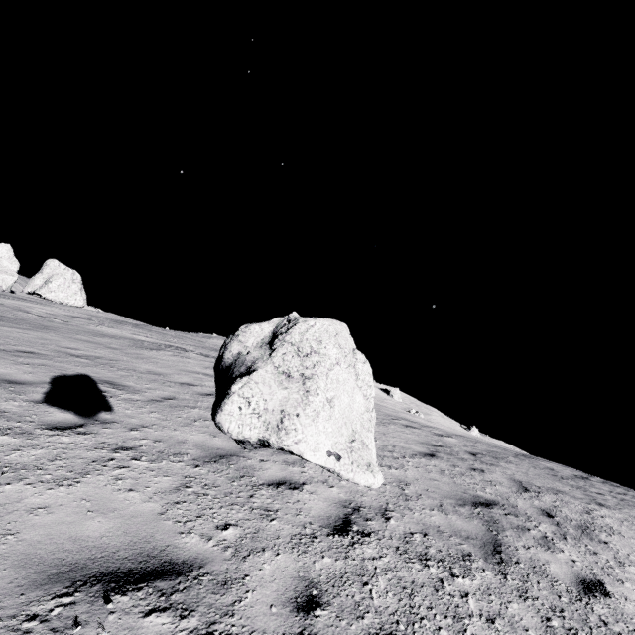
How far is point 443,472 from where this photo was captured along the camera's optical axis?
7.24m

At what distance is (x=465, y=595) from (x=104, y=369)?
9039 mm

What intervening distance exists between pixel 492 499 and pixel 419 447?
2917mm

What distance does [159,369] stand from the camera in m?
10.4

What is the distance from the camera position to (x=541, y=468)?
11.0m

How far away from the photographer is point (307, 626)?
2424 millimetres

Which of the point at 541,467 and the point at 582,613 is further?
the point at 541,467

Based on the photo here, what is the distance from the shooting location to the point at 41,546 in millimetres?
2494

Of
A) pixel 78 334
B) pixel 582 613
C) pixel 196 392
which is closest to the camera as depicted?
pixel 582 613

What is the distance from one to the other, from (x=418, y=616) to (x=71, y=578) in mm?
2832

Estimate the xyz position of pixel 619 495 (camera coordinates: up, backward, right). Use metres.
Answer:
(-5.68, -10.12, 9.63)

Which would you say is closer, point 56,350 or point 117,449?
point 117,449

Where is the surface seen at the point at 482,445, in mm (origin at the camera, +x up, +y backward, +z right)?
(-5147, -12719, 6618)

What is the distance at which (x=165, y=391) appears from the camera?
7922 millimetres

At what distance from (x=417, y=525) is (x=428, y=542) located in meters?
0.37

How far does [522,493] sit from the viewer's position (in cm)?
709

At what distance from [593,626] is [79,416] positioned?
7131 mm

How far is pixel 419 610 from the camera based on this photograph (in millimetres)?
2902

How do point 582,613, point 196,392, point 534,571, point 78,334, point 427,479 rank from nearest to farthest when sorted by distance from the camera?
point 582,613, point 534,571, point 427,479, point 196,392, point 78,334

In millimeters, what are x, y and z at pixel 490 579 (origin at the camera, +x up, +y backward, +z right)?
(-3040, -3678, 2006)

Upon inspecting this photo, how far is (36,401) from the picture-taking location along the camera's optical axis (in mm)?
5184

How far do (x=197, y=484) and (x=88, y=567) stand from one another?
1.62 m

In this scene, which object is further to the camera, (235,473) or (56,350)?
(56,350)
